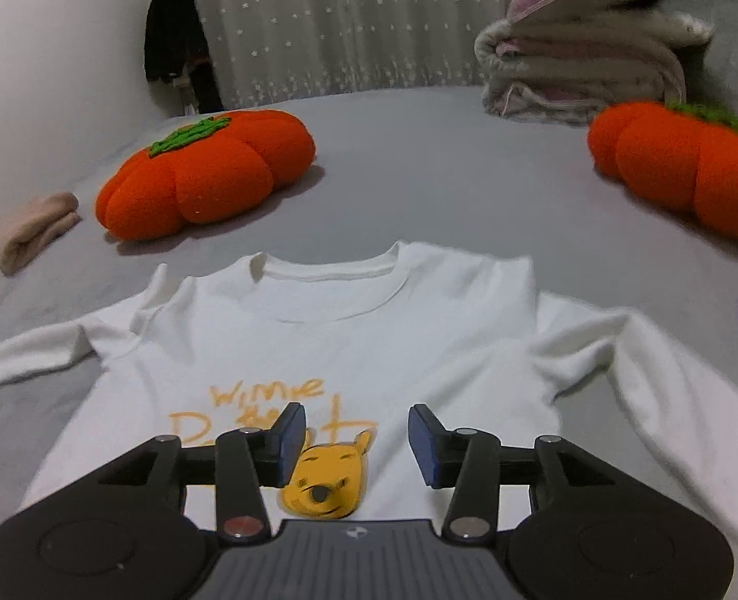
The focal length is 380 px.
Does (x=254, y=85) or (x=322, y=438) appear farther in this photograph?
(x=254, y=85)

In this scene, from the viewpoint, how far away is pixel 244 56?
2.083 metres

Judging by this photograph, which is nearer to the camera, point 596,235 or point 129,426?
point 129,426

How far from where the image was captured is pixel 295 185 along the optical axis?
54.8 cm

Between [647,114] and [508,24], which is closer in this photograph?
[647,114]

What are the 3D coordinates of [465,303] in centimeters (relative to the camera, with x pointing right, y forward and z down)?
(7.3, 28.5, 0.3)

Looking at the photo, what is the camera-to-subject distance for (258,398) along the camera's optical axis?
24.0cm

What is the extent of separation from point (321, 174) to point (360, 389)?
1.375 feet

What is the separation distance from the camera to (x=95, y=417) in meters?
0.235

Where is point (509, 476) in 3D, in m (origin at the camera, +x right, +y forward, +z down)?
(0.035, 0.083, 0.042)

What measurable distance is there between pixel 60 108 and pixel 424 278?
2.253 meters

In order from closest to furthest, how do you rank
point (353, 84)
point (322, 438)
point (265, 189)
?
point (322, 438) < point (265, 189) < point (353, 84)

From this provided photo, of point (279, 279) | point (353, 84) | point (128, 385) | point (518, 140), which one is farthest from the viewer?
point (353, 84)

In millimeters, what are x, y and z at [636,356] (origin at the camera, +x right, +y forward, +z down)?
(176, 206, 34)

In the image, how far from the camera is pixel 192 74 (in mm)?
2093

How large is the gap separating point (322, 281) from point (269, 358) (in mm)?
92

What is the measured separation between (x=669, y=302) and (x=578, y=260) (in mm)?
97

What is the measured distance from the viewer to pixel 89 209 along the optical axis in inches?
27.20

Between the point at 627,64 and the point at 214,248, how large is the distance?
0.903 meters

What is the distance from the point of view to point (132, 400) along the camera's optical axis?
246 millimetres

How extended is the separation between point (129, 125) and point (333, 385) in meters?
2.538

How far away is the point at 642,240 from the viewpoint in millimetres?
334

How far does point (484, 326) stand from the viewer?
0.263 meters
